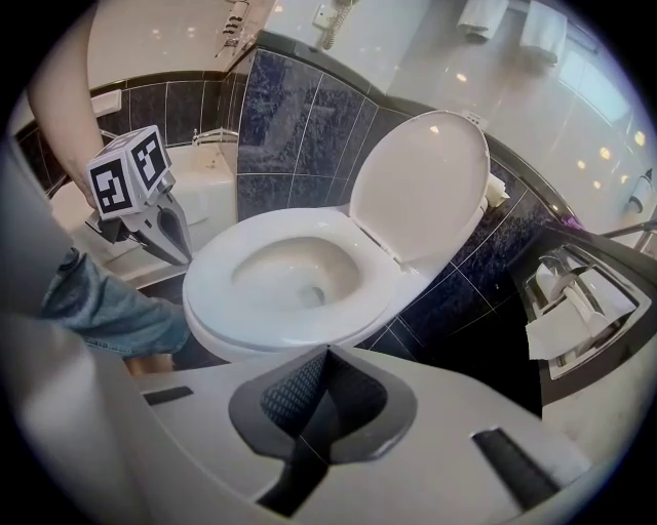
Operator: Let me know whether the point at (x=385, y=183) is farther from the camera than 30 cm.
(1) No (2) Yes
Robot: 2
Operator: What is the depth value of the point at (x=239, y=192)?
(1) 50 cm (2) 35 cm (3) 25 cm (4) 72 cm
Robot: 1
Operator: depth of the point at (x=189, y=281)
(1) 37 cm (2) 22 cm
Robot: 2
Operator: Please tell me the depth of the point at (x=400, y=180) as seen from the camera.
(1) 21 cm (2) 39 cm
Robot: 2
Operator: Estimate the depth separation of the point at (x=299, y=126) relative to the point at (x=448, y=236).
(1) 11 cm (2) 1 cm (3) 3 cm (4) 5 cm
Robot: 1
